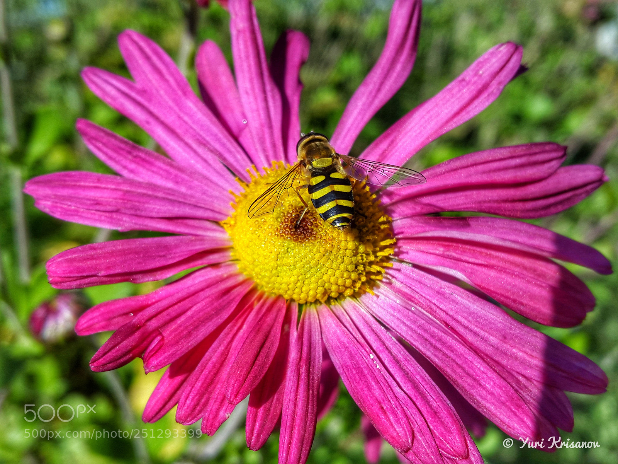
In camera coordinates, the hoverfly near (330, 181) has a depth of 6.5 cm.
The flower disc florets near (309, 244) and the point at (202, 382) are 1.8 cm apart.
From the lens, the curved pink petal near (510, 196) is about 6.1 cm away.
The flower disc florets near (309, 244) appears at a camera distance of 6.5 cm.
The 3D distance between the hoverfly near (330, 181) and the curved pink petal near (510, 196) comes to 1.9 cm.
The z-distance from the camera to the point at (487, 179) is 6.1 cm.
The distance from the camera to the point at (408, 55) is 6.9 cm.
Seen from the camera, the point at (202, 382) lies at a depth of 5.8 cm.
